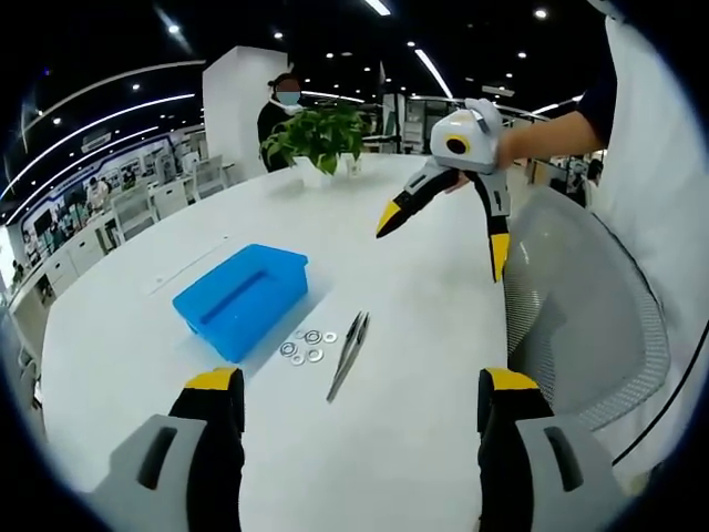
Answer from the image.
<question>Tell me the depth offset from the spot at pixel (239, 377) to the spot at pixel (270, 178). (in centimeters)</question>
<answer>99.4 cm</answer>
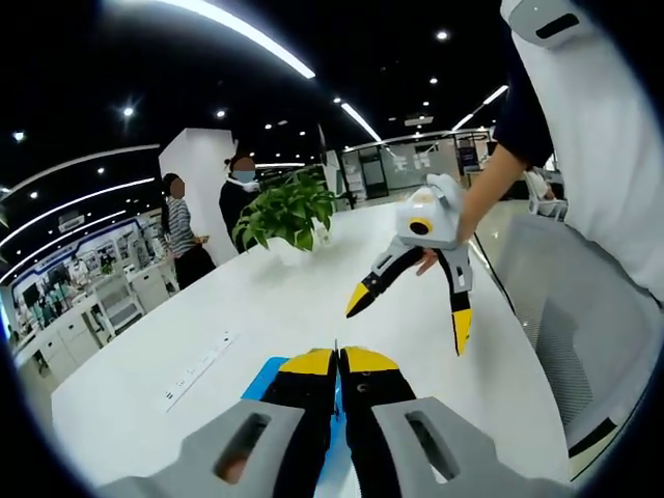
<question>Tell me the depth offset from the spot at pixel (509, 355) to the spot at pixel (334, 303). (in centimeters)</question>
<answer>28.4 cm</answer>
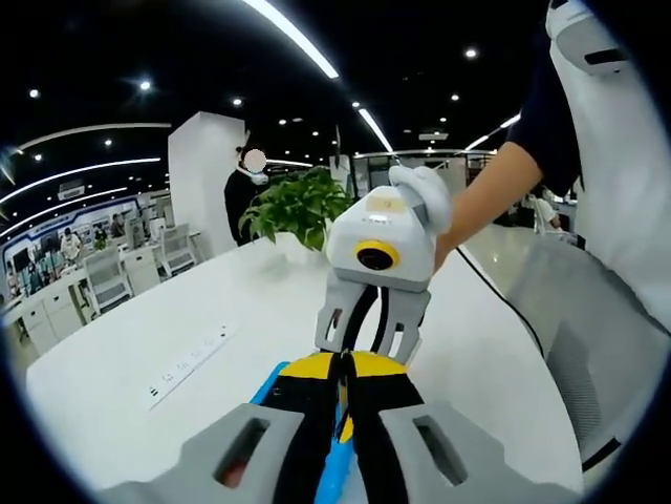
<question>Tell me the depth offset from the spot at pixel (155, 274) to the spot at pixel (294, 67). (in centimeters)</question>
<answer>47.3 cm</answer>
